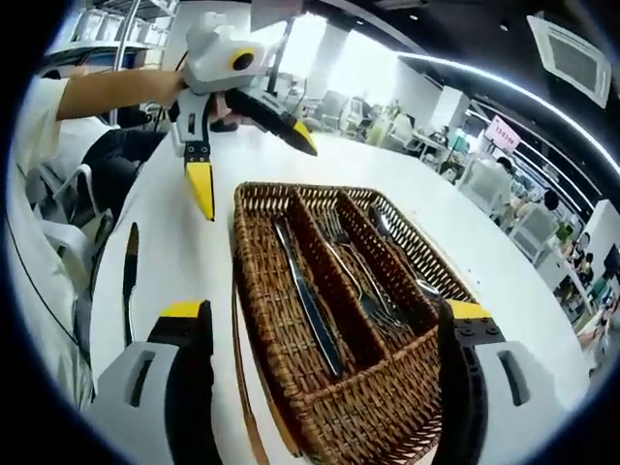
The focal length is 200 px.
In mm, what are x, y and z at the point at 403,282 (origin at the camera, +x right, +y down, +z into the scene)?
(97, 79, 218)

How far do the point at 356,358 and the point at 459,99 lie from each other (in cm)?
629.9

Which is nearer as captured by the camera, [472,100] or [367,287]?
[367,287]

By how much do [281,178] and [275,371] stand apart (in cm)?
34.9

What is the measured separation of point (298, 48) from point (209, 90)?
443.8 cm

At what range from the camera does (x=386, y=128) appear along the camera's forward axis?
355.2 centimetres

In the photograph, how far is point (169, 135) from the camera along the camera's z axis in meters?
0.43

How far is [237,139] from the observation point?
0.51 meters

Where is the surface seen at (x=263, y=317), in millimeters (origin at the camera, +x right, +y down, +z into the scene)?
(-42, 75, 132)

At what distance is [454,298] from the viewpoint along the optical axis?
22.1 cm

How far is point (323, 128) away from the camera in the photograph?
9.145 feet

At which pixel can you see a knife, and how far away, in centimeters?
(308, 300), 20.1 centimeters

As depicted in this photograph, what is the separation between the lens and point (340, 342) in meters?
0.17

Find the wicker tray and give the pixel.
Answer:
(271, 320)

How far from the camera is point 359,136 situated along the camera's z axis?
4.00 metres

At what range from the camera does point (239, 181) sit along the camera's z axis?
0.35 meters

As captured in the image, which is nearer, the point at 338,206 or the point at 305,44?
the point at 338,206

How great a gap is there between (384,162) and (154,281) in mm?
774
